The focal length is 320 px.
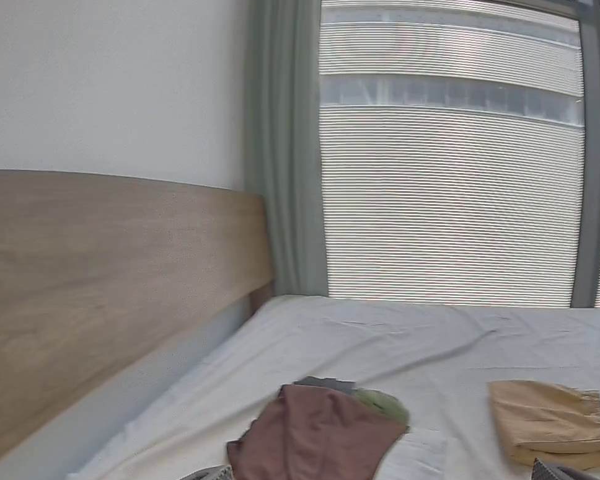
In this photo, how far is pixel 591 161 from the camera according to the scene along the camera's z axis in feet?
3.95

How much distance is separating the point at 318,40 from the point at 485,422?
1.60 m

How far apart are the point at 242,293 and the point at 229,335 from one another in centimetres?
16.4

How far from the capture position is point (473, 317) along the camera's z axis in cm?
111.7

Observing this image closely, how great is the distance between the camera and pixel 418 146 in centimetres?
147.0

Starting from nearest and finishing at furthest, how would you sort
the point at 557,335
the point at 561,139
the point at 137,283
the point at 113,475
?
the point at 113,475 < the point at 137,283 < the point at 557,335 < the point at 561,139

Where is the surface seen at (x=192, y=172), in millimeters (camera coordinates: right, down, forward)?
(-353, -224, 1072)

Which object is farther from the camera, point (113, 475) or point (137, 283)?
point (137, 283)

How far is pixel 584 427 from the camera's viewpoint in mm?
352

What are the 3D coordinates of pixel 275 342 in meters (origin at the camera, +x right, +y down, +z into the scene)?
(-0.081, 0.305, 0.955)

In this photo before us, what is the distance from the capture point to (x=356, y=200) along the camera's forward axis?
1.54 m

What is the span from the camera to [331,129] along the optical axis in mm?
1576

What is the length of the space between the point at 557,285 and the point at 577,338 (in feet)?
2.06

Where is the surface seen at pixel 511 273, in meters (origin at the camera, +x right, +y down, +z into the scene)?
(1.038, 0.133, 1.364)

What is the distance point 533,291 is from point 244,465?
158.0 cm

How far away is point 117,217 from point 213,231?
0.41 meters

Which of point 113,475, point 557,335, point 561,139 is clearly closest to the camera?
point 113,475

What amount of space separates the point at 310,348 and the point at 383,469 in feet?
1.77

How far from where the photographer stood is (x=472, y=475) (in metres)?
0.36

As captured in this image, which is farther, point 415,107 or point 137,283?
point 415,107

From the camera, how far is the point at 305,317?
118.8cm

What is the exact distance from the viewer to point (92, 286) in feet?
1.93
